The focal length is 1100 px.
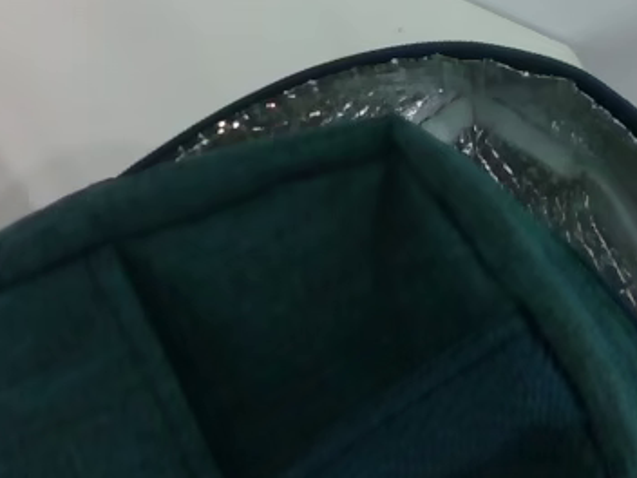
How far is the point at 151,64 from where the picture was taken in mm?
447

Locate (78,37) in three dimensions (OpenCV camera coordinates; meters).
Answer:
(-0.090, -0.076, 0.418)

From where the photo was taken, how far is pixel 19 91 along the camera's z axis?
0.38 m

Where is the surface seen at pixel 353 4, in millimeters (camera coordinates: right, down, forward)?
(20, -131, 608)

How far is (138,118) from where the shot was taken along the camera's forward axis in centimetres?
42.7

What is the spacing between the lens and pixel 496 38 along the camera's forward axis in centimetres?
76.2

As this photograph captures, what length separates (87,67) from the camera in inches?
16.32

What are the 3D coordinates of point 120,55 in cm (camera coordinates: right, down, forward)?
(-7.8, -7.2, 43.4)

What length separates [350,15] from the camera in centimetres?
60.0

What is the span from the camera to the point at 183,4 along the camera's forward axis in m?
0.48

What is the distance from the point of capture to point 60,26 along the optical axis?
0.41 meters

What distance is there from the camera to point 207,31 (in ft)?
1.60
